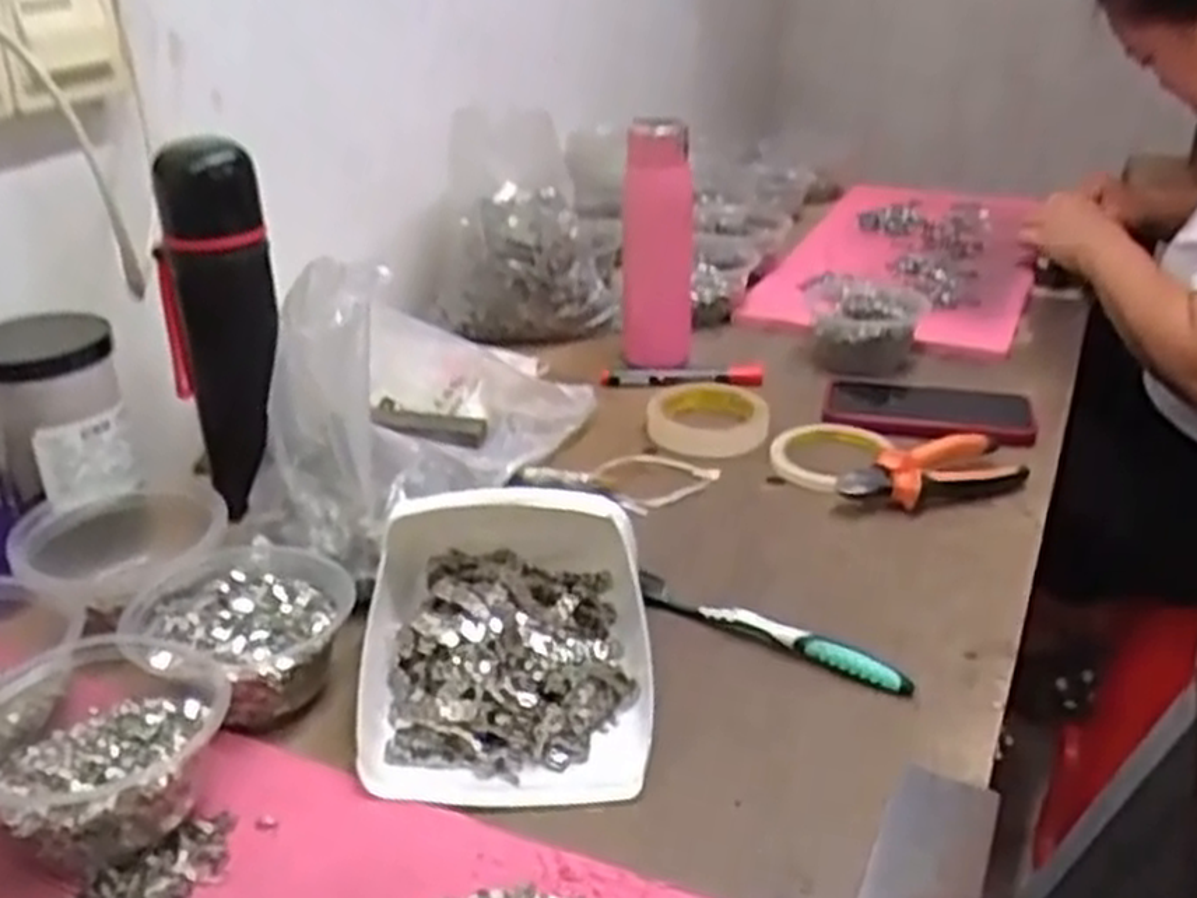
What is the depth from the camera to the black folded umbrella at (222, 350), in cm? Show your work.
Edges: (176, 140), (241, 518)
Real size across the view ≈ 25.8 cm
Apparent size = √((241 - 176)² + (518 - 140)²) = 384 px
Focal length ≈ 1100 px
Distance from the camera = focal length × real size / apparent size = 1100 × 25.8 / 384 = 73.9 cm
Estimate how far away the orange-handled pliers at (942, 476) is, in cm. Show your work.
Edges: (836, 490), (1028, 471)
Real size across the view ≈ 14.0 cm
Apparent size = √((1028 - 836)² + (490 - 471)²) = 193 px
Distance from the camera = focal length × real size / apparent size = 1100 × 14.0 / 193 = 79.8 cm
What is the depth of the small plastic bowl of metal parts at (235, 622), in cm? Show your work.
Edges: (178, 569), (320, 693)
Real size across the view ≈ 10.4 cm
Apparent size = √((320 - 178)² + (693 - 569)²) = 189 px
Distance from the camera = focal length × real size / apparent size = 1100 × 10.4 / 189 = 60.5 cm
